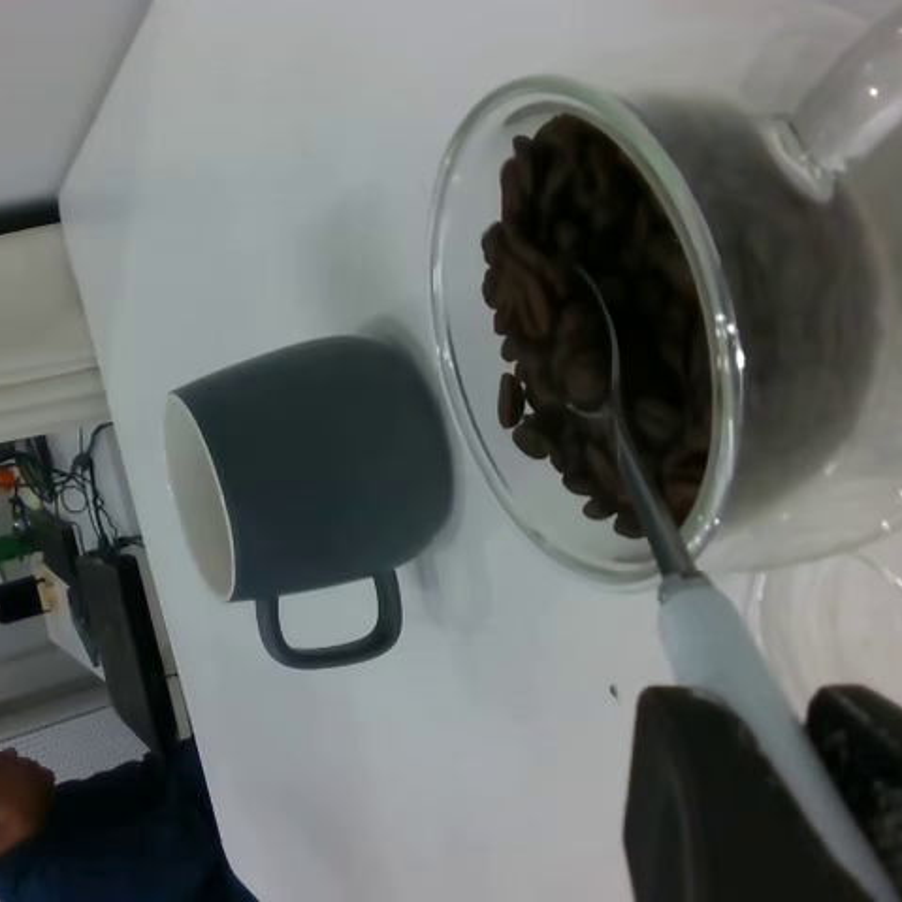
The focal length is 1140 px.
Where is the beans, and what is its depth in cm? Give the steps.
Pixel: (588, 328)
Endpoints: (567, 116), (624, 536)
Size in pixels = sqrt((624 - 567)**2 + (536 - 116)**2) = 424 px
Real size ~ 7.6 cm
Depth = focal length * real size / size in pixels = 1140 * 7.6 / 424 = 20.4 cm
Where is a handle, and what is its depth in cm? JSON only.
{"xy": [740, 688], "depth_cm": 12.3}
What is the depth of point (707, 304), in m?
0.167
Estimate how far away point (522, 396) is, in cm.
22.8
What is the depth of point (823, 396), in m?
0.179
